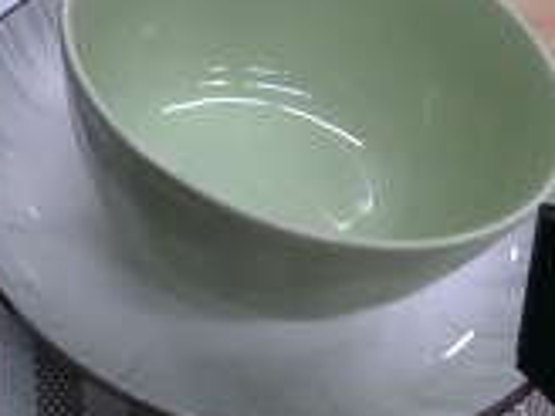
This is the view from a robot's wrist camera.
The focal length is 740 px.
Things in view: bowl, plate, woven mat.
What's the z-distance of the bowl seen at (313,103) from the camera? [centimeters]
Answer:
23 centimeters.
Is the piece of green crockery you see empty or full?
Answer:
It is empty.
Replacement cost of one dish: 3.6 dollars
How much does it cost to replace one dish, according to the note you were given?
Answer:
3.6 dollars
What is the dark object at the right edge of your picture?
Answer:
It is a plain black piece with straight edges, probably part of your gripper.
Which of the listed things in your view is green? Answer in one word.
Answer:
Bowl
